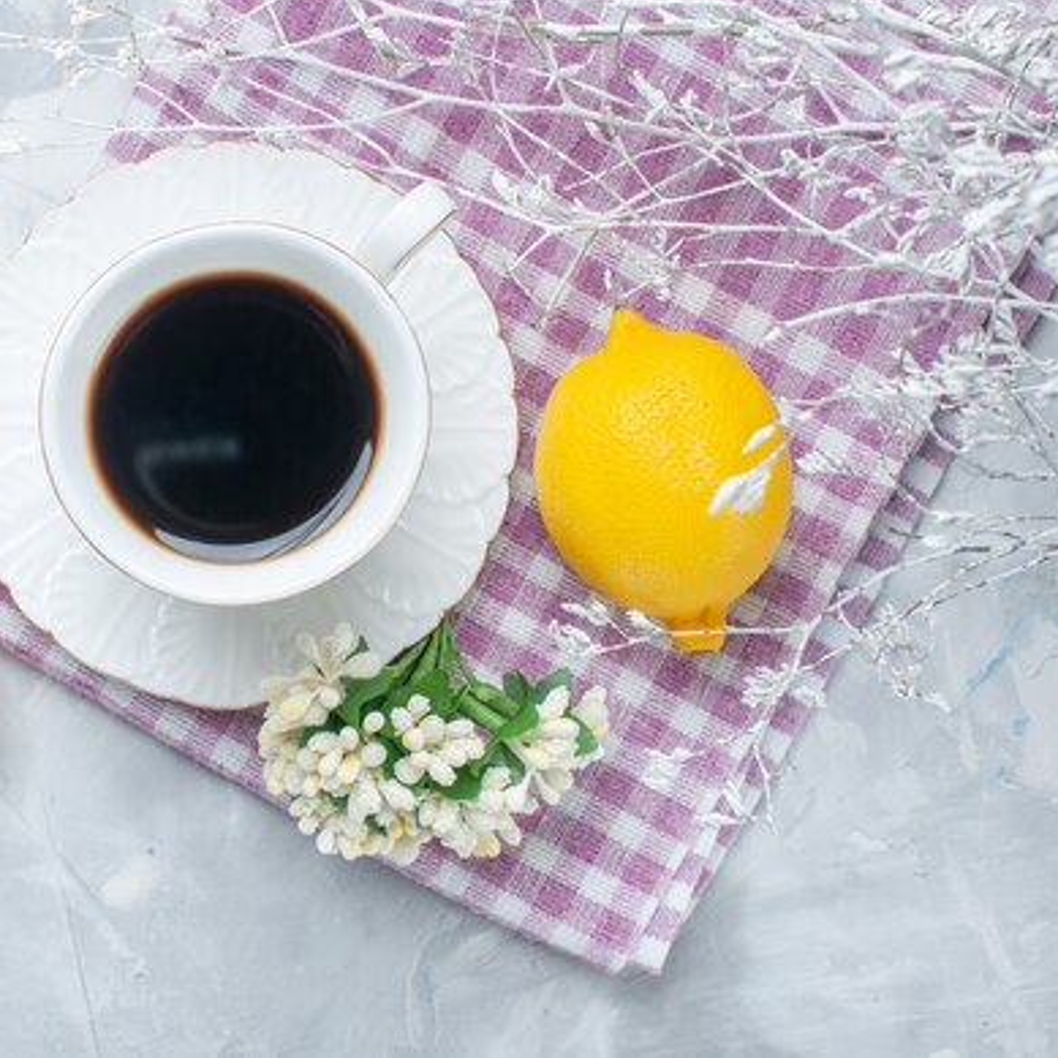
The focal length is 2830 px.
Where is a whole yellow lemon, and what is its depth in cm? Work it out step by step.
Pixel: (664, 477)
Opposite edges: (626, 311), (703, 651)
Span in the image = sqrt((703 - 626)**2 + (651 - 311)**2) = 349 px
Real span ~ 8.6 cm
Distance = focal length * real span / span in the image = 2830 * 8.6 / 349 = 69.7 cm
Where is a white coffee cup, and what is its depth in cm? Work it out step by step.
Pixel: (330, 286)
Opposite edges: (85, 537), (450, 210)
Span in the image = sqrt((450 - 85)**2 + (537 - 210)**2) = 490 px
Real span ~ 11.8 cm
Distance = focal length * real span / span in the image = 2830 * 11.8 / 490 = 68.2 cm
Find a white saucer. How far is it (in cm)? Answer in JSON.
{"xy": [107, 591], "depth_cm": 73.3}
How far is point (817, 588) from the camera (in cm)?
74.8
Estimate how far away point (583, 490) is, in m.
0.706
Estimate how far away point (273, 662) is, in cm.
73.1
